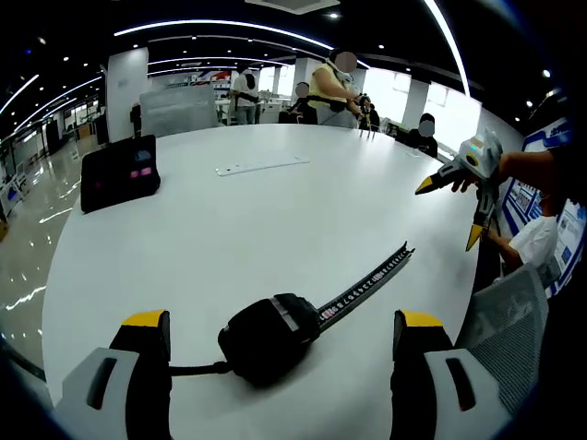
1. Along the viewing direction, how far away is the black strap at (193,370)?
13.0 cm.
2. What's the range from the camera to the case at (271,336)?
11.1 cm.
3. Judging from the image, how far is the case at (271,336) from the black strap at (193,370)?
11.3 cm.
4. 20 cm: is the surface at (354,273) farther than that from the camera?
Yes.
